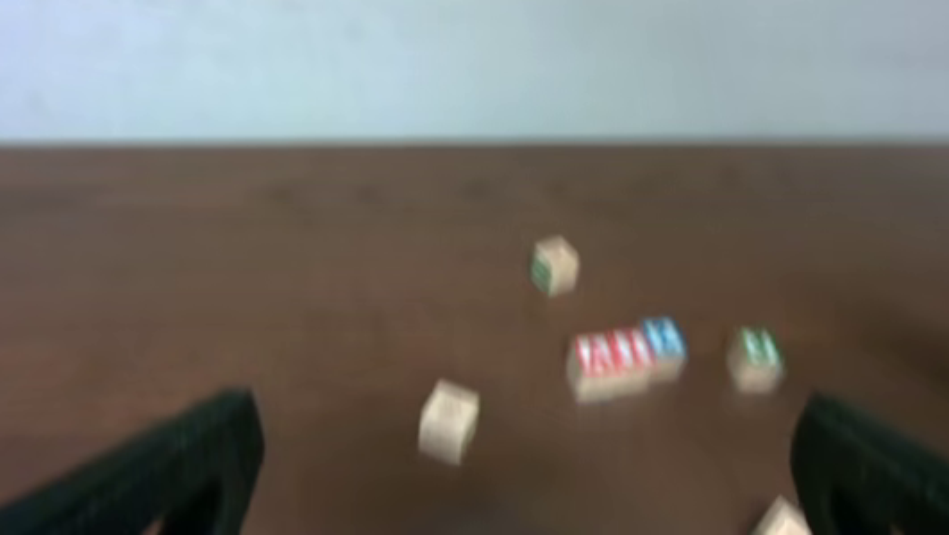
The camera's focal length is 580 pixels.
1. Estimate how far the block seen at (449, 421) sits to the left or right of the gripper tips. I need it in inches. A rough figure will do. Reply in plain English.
The side offset from the fingertips to the block seen at (449, 421) works out to 2 in to the left.
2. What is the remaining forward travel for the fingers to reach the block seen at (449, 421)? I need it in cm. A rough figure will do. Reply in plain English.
Along where the gripper points, the separation between its tips and the block seen at (449, 421) is 21 cm.
